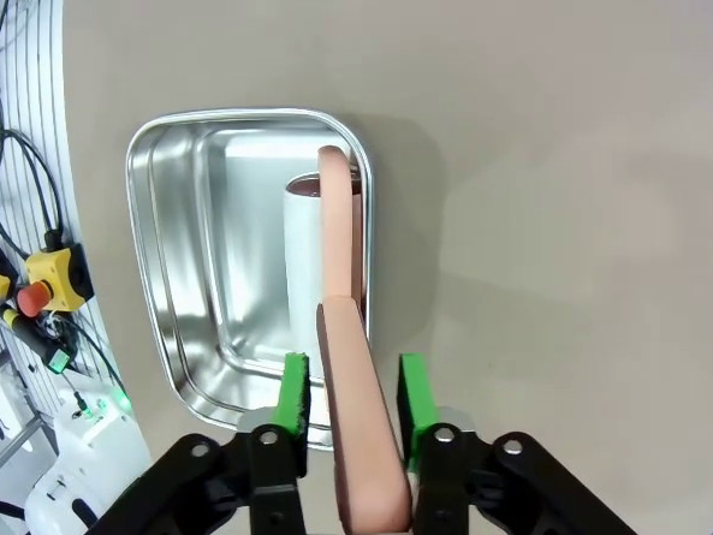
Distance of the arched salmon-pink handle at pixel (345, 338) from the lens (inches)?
6.2 inches.
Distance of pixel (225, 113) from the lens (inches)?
6.9 inches.
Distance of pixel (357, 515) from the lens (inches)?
3.8 inches.
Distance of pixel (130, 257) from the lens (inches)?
11.6 inches.
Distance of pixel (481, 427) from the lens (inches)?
10.7 inches.
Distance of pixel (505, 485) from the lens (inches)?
3.9 inches.
